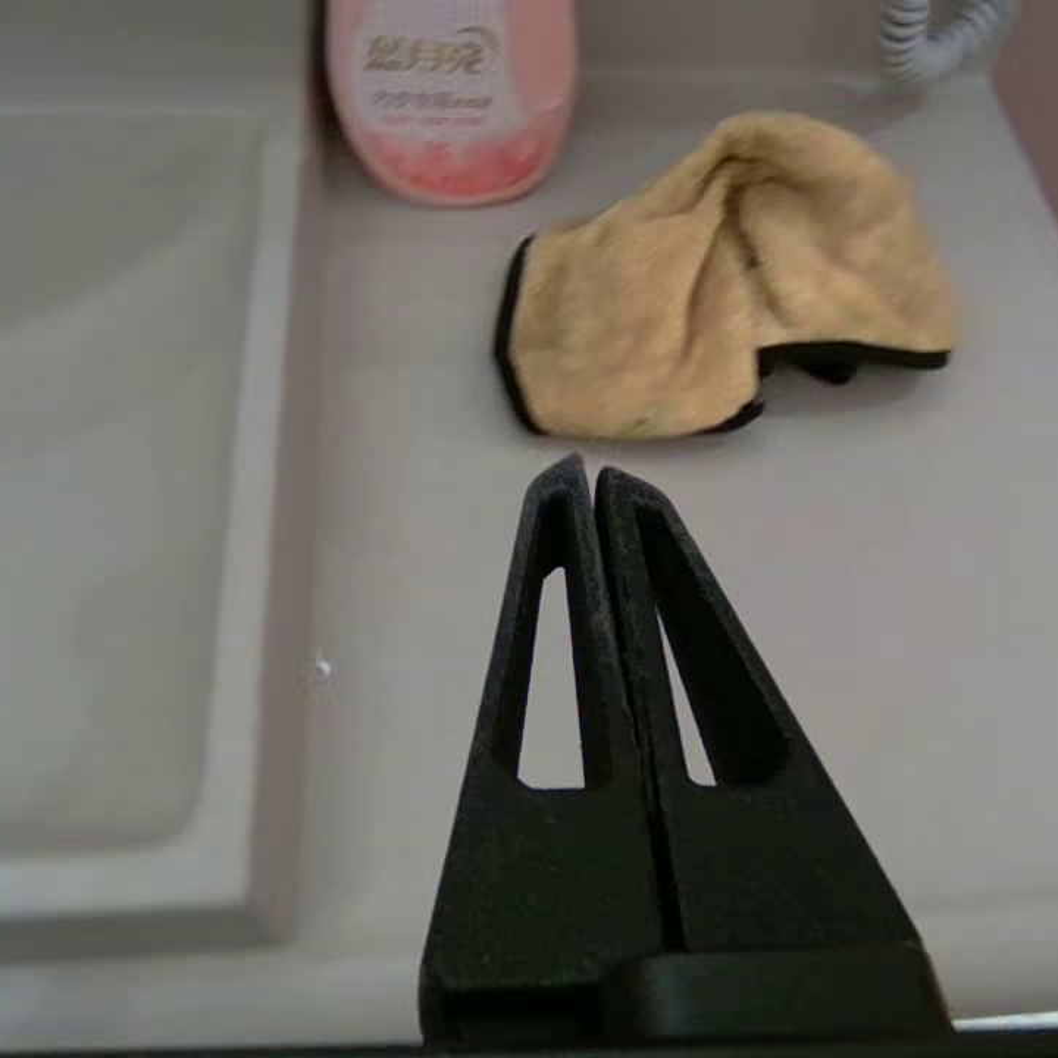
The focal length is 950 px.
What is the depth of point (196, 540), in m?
0.361
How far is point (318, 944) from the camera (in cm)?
27.6
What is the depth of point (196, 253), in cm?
41.7
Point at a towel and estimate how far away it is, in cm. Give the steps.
Position in the image: (719, 288)
Edge pixels: (496, 341), (919, 216)
Apparent size = sqrt((919 - 496)^2 + (341 - 216)^2) = 441 px
Real size ≈ 17.4 cm
Depth = focal length * real size / apparent size = 950 * 17.4 / 441 = 37.5 cm
